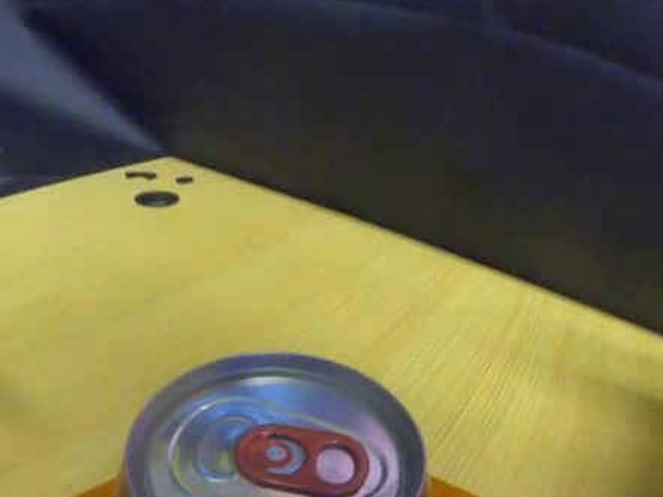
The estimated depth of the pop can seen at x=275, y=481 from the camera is 7.9 cm.
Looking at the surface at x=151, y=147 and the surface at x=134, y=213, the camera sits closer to the surface at x=134, y=213.
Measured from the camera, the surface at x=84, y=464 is 20.1 cm away.
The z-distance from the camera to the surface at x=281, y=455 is 8.3 cm.
